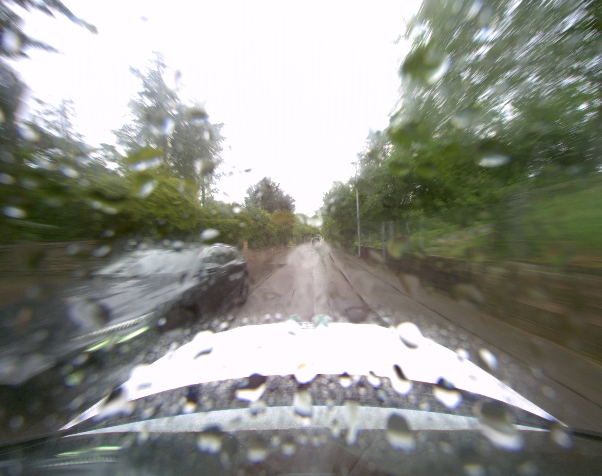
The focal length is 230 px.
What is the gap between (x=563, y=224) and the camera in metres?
2.87

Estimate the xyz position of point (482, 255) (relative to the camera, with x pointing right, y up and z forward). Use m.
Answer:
(3.70, -0.39, 4.72)

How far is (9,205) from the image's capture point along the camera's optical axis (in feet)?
15.4

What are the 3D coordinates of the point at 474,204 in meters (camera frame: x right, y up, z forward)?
(10.05, 1.87, 13.39)

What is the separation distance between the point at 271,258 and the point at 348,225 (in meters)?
6.43

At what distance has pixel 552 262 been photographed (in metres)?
2.79

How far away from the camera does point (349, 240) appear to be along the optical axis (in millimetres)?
19860

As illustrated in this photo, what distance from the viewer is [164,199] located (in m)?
9.15

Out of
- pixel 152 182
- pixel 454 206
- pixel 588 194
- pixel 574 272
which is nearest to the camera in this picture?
pixel 574 272

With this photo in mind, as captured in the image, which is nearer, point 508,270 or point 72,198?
point 508,270

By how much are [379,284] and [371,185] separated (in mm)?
12524

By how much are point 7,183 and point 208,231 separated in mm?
6601

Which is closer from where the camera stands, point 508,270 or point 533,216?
point 533,216

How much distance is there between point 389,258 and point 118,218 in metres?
11.4

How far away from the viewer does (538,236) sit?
3400mm

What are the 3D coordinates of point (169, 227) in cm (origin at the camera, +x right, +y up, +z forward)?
(-575, 37, 955)

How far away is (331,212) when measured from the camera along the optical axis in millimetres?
19450

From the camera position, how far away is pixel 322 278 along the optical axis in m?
8.50

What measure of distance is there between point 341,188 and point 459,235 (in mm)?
13372

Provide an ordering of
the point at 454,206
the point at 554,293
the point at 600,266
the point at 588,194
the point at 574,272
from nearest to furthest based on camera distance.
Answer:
1. the point at 600,266
2. the point at 574,272
3. the point at 554,293
4. the point at 588,194
5. the point at 454,206

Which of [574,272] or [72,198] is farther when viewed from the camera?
[72,198]

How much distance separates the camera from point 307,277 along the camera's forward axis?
8836mm

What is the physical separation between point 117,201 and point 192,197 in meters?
2.69
